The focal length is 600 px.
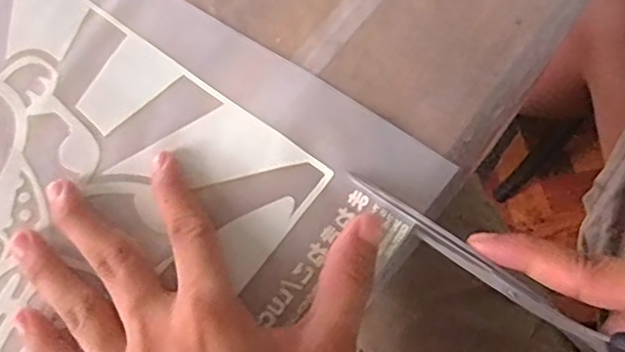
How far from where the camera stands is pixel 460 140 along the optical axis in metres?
0.279

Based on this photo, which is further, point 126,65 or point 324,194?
point 126,65

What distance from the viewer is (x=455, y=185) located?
0.900 feet

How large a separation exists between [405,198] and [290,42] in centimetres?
9.8

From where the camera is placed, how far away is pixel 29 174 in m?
0.283

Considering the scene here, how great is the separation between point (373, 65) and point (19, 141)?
173 millimetres

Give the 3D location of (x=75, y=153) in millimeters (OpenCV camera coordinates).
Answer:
(-112, -11, 286)

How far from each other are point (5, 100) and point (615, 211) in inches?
16.65

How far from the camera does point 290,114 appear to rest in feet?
0.934

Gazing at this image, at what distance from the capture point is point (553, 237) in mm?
1092

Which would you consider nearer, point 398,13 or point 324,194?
point 324,194

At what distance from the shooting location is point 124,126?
291 millimetres

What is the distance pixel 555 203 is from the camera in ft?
3.498

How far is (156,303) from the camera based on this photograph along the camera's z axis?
9.32 inches

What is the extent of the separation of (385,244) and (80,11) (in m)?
0.197

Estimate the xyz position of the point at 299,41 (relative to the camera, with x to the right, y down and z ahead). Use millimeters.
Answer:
(-6, -67, 300)

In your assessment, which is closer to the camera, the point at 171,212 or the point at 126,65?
the point at 171,212

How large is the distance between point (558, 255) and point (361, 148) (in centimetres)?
9.4

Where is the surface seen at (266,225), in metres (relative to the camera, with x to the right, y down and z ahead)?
(-0.020, 0.021, 0.267)

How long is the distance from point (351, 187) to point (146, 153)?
0.098 metres

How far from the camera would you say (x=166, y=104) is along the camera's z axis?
0.294m
